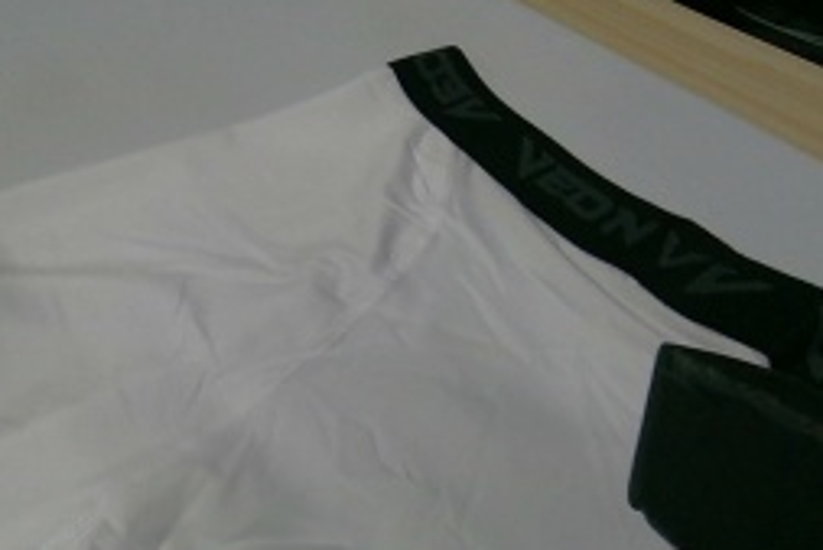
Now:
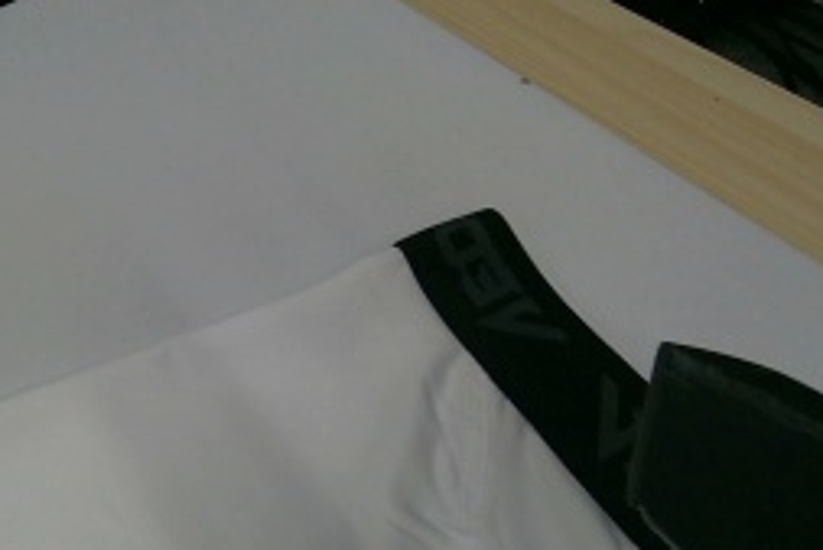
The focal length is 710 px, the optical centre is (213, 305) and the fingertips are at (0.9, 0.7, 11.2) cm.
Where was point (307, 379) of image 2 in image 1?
[326, 140]
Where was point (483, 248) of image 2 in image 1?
[446, 70]
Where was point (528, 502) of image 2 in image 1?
[473, 199]
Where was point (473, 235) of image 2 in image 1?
[440, 62]
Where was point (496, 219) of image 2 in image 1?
[456, 53]
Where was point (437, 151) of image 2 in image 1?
[416, 20]
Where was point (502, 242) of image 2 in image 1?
[460, 67]
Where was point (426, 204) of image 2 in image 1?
[408, 49]
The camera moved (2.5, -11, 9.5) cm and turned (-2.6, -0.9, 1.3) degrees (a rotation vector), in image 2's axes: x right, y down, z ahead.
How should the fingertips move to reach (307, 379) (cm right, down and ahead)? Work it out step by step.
Match in image 1: (326, 140)
Lens distortion: small
Without the rotation = (326, 140) rotated by (2.6, 0.9, -1.3) degrees = (335, 102)
Parallax in y = 102 - 379 = -277 px
Pixels from centre = 102 - 305 = -203 px
Depth = (focal length * move down - pixels from centre * move ahead) / parallax = (710 * (-11) - (-203) * 9.5) / (-277) = (-7810 - (-1928.5)) / (-277) = -5881.5 / (-277) = 21.2 cm
Right of the camera = (x - centre x) * depth / focal length = (307 - 213) * 21.2 / 710 = 2.8 cm
Down from the camera = (y - centre y) * depth / focal length = (379 - 305) * 21.2 / 710 = 2.2 cm
From the fingertips = (right, down, depth) - fingertips = (2.8, 2.2, 21.2) - (0.9, 0.7, 11.2) = (1.9, 1.5, 10.0) cm
Would closing now pinch that exact spot? no
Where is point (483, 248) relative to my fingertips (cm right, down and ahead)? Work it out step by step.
Match in image 1: (446, 70)
Lens distortion: small
Without the rotation = (446, 70) rotated by (2.6, 0.9, -1.3) degrees = (456, 27)
Parallax in y = 27 - 248 = -221 px
Pixels from centre = 27 - 305 = -278 px
Depth = (focal length * move down - pixels from centre * move ahead) / parallax = (710 * (-11) - (-278) * 9.5) / (-221) = (-7810 - (-2641)) / (-221) = -5169 / (-221) = 23.4 cm
Right of the camera = (x - centre x) * depth / focal length = (483 - 213) * 23.4 / 710 = 8.9 cm
Down from the camera = (y - centre y) * depth / focal length = (248 - 305) * 23.4 / 710 = -1.9 cm
From the fingertips = (right, down, depth) - fingertips = (8.9, -1.9, 23.4) - (0.9, 0.7, 11.2) = (8.0, -2.6, 12.2) cm
Would closing now pinch that exact spot? no
